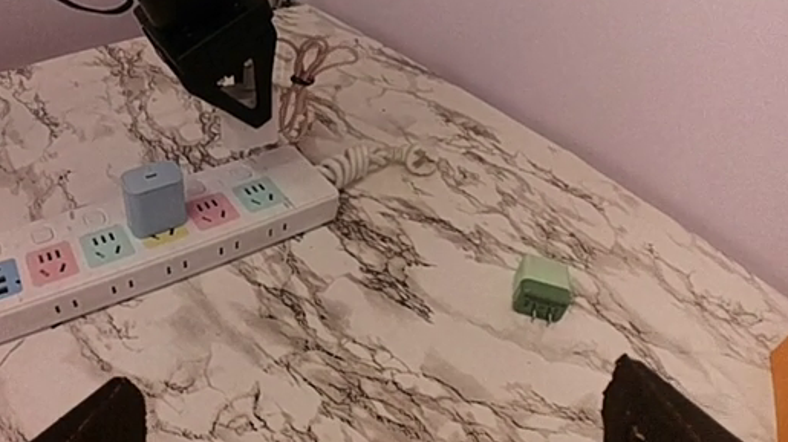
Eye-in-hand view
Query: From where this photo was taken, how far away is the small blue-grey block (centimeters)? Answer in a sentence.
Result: The z-distance from the camera to the small blue-grey block is 33.1 centimeters.
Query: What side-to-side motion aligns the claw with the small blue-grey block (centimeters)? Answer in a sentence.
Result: Compared with the fingertips, the small blue-grey block sits off to the side by 13.9 centimeters left.
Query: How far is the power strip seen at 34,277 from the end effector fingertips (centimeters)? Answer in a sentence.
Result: The straight-line distance between the gripper tips and the power strip seen at 34,277 is 29.9 centimeters.
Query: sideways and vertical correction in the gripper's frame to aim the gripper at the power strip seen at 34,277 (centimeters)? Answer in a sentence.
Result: It's 21.8 centimeters left and 12.0 centimeters down in the gripper's frame.
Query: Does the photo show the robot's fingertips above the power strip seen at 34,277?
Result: No.
